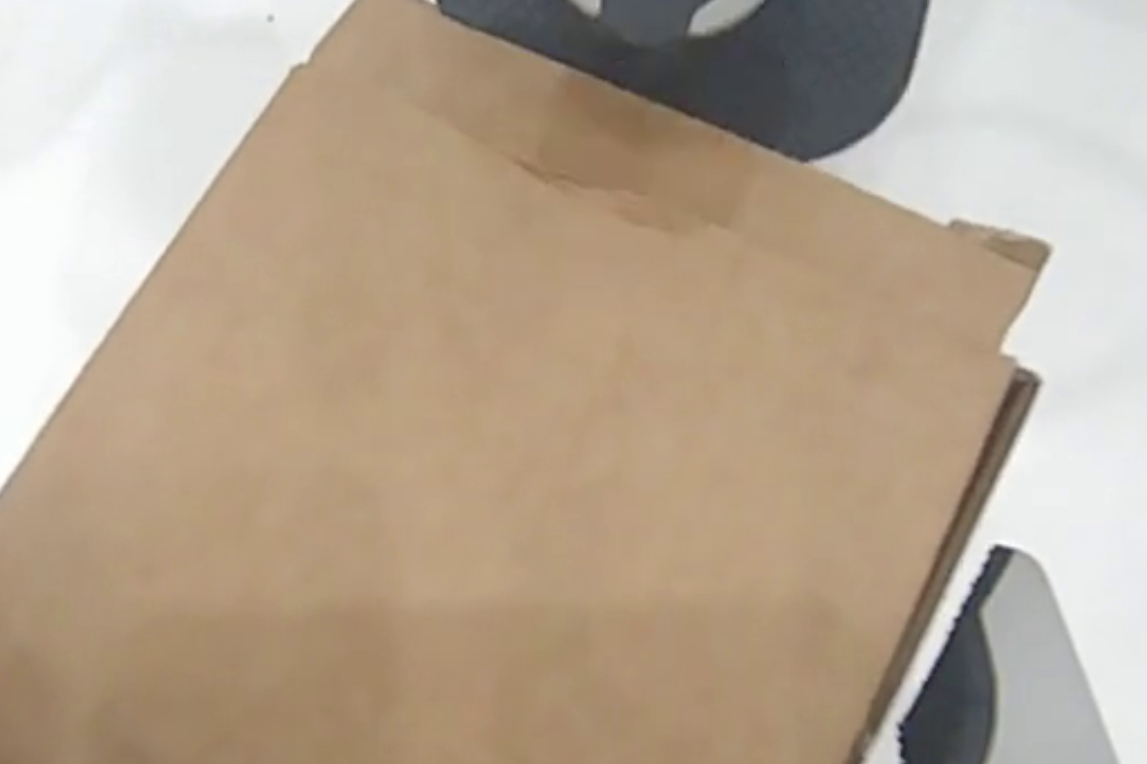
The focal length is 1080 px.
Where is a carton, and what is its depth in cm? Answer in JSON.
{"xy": [500, 565], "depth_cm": 9.5}
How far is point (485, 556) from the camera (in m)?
0.10
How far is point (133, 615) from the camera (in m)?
0.10
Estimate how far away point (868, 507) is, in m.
0.10
